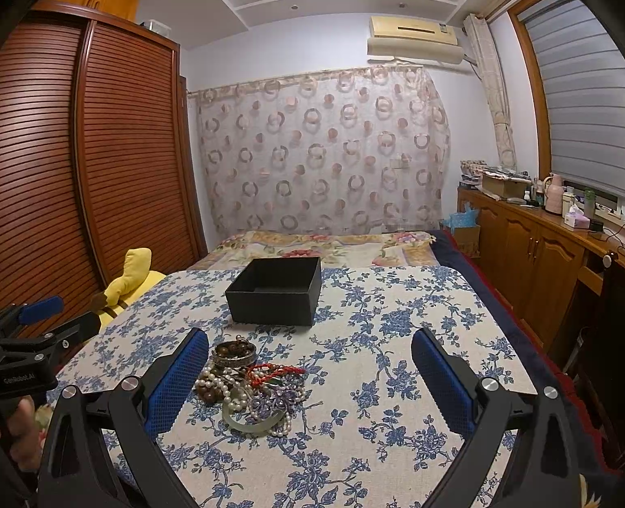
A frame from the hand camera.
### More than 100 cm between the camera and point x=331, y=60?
yes

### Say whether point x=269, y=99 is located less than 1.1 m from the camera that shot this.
no

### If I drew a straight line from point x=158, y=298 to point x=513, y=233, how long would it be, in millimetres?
1779

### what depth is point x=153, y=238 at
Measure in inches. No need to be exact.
42

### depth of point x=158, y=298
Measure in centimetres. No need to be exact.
46

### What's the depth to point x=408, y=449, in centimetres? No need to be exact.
16

